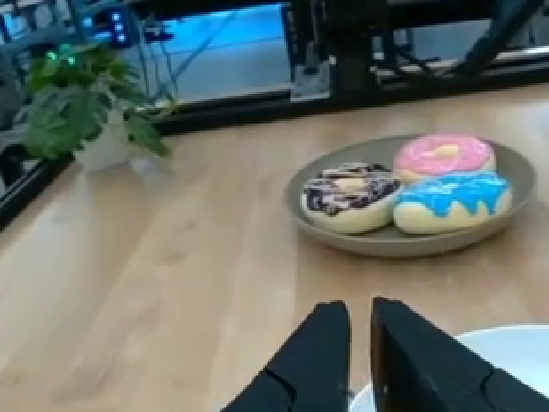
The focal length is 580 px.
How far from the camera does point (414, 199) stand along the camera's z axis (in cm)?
38.6

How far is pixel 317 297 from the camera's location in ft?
1.24

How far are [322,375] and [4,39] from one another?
166.33 inches

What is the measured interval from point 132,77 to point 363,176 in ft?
1.14

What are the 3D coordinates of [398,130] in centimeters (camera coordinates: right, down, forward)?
(13.4, -8.1, 61.2)

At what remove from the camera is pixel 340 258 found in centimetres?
41.4

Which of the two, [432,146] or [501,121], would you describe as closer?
[432,146]

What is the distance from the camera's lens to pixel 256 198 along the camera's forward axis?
528 mm

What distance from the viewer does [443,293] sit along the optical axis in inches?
14.03

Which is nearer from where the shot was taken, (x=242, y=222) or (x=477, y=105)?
(x=242, y=222)

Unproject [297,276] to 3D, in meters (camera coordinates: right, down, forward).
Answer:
(0.017, 0.049, 0.403)

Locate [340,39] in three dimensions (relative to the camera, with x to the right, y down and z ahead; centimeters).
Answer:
(8.0, -19.9, 68.9)

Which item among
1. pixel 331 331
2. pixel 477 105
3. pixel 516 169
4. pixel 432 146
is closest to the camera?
pixel 331 331

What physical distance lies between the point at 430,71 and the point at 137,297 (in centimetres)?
46.3

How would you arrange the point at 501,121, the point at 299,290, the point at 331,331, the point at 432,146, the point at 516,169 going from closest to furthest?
the point at 331,331 < the point at 299,290 < the point at 516,169 < the point at 432,146 < the point at 501,121

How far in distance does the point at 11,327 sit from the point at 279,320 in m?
0.20

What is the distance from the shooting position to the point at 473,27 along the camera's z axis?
1044 millimetres

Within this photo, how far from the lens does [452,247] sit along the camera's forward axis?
37.5cm

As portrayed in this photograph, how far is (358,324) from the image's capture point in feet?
1.14

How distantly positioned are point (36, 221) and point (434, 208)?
0.39m

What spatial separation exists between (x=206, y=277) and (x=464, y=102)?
1.305ft

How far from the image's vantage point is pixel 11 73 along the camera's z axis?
147.17 inches

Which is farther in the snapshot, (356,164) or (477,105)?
(477,105)
